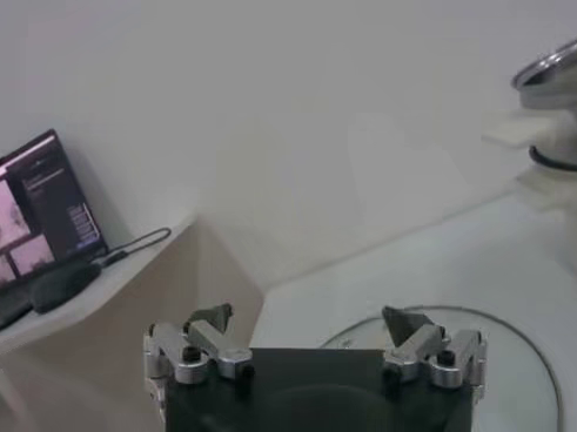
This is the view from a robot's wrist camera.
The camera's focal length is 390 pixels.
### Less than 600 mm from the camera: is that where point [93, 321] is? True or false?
false

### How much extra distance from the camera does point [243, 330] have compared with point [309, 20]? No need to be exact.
187 mm

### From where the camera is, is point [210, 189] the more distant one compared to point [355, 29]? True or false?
true

